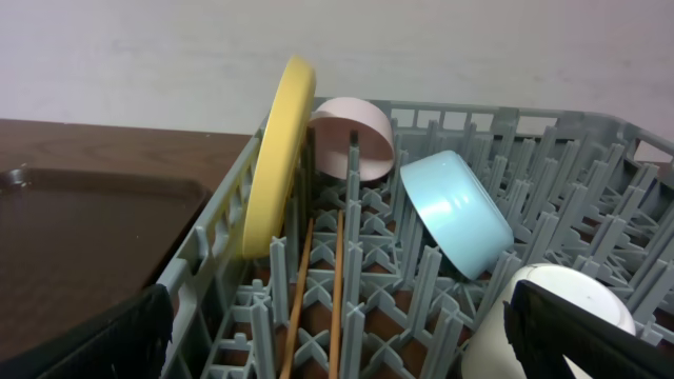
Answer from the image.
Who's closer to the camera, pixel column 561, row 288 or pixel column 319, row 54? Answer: pixel column 561, row 288
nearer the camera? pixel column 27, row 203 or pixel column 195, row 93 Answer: pixel column 27, row 203
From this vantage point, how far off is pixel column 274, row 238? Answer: 9.3 inches
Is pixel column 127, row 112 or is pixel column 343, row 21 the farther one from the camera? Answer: pixel column 127, row 112
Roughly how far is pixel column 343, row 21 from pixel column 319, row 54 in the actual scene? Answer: 2.4 inches
